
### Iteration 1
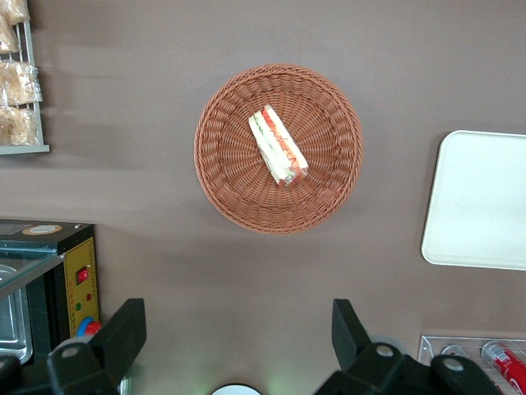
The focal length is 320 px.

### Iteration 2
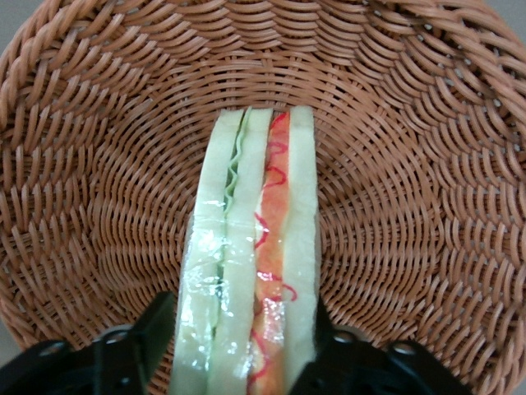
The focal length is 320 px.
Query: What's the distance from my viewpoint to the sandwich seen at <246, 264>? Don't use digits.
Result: Five inches
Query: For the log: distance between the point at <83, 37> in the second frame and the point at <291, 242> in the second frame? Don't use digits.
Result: Five inches
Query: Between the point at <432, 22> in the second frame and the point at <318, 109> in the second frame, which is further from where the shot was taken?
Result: The point at <318, 109> in the second frame
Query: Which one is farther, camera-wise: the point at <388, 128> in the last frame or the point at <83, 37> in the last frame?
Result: The point at <388, 128> in the last frame
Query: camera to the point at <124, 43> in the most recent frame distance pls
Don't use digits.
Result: Six inches
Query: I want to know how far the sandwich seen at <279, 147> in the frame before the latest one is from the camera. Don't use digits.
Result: Twenty inches
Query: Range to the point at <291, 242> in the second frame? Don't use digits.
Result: Five inches
